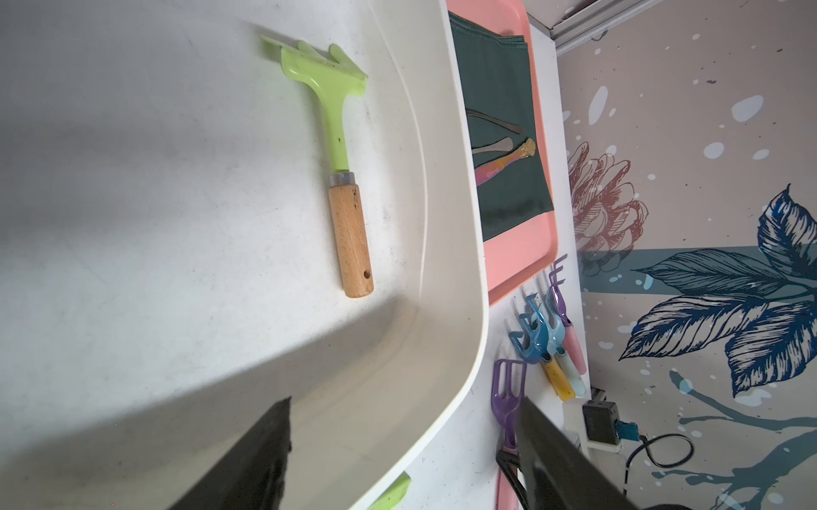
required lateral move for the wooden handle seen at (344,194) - left
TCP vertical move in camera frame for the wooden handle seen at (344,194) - up
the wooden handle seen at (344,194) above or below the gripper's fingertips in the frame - above
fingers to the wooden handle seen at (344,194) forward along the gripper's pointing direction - 0.138 meters
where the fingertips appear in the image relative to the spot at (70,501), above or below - above
